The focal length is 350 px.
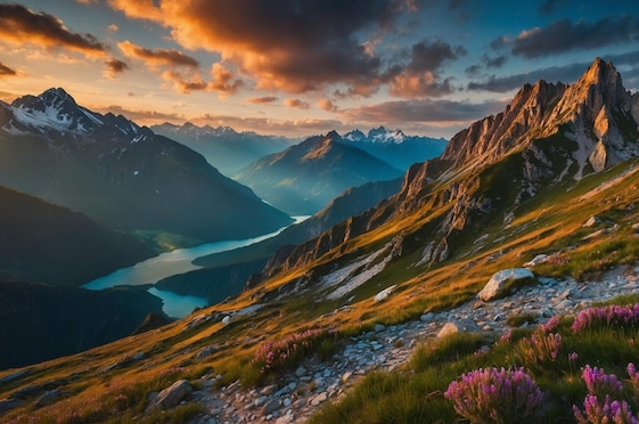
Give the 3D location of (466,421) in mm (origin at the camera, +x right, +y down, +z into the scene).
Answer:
(1864, 2646, 4365)

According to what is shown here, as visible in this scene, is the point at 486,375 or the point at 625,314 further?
the point at 625,314

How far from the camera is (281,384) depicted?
29.2ft

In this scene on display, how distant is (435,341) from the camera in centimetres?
780

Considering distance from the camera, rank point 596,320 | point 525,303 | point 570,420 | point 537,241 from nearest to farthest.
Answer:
point 570,420 < point 596,320 < point 525,303 < point 537,241

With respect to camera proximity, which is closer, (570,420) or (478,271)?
(570,420)

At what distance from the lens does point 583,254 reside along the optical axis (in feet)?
49.2

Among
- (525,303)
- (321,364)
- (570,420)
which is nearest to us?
(570,420)

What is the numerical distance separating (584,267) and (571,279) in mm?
865

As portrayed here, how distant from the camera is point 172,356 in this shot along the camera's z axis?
76849mm

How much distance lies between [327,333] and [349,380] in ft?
7.47

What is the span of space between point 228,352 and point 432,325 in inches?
1090

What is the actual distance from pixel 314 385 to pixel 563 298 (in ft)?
29.7

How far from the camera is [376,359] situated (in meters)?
9.25

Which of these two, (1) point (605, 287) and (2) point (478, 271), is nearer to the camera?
(1) point (605, 287)

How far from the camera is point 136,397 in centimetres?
1045

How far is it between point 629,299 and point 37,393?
3644 inches

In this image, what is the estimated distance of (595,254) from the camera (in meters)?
14.5

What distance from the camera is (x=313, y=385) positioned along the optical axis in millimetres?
8300

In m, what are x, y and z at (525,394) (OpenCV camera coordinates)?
(2.31, 2.04, 3.82)

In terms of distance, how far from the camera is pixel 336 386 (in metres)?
8.08

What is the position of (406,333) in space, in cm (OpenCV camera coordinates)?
(279, 390, 1111)

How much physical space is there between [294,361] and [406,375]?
3.95 metres
